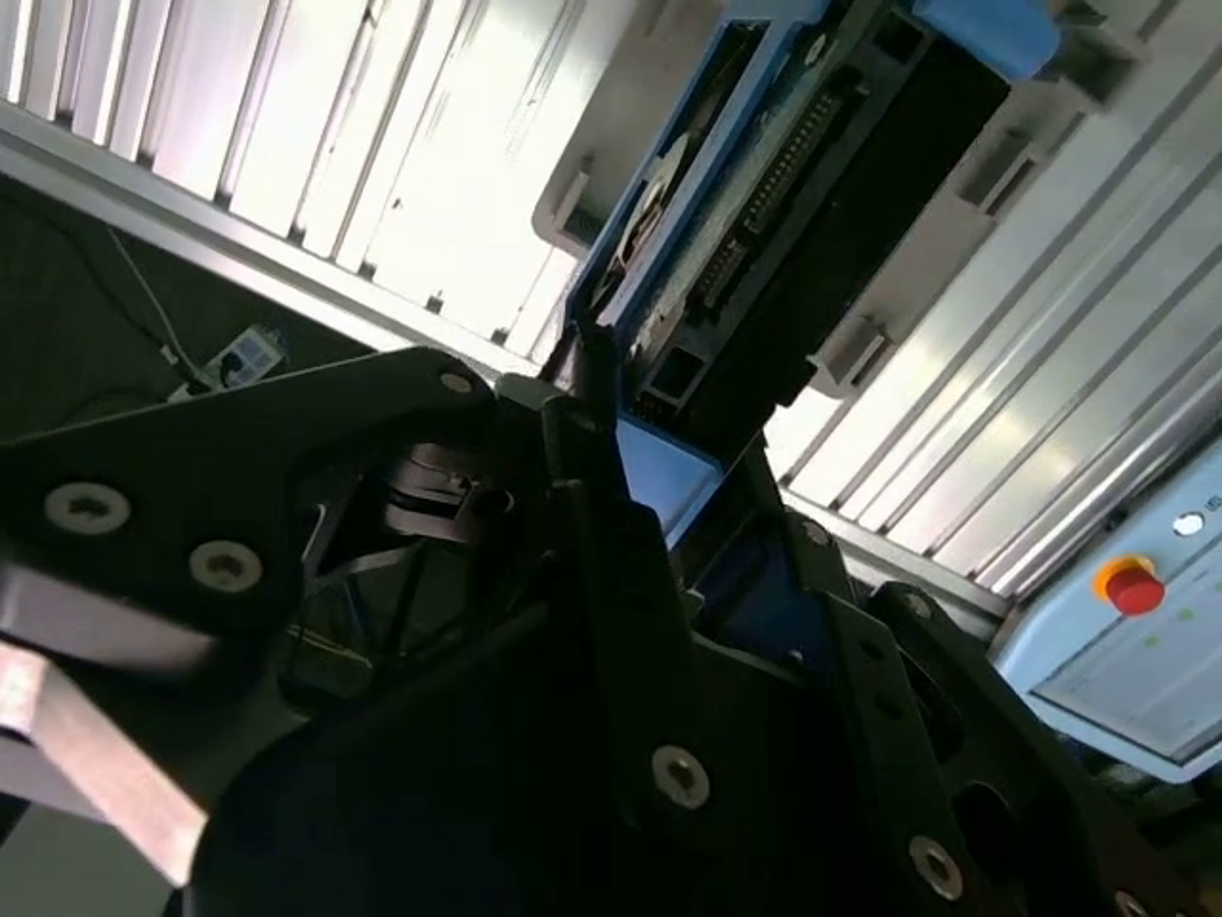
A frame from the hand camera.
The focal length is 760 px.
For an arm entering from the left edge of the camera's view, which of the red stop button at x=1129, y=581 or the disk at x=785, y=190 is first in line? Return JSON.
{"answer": "the disk"}

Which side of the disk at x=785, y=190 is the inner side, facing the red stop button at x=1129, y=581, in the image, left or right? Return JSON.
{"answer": "right"}

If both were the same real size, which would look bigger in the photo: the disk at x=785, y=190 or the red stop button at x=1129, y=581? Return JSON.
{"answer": "the disk"}

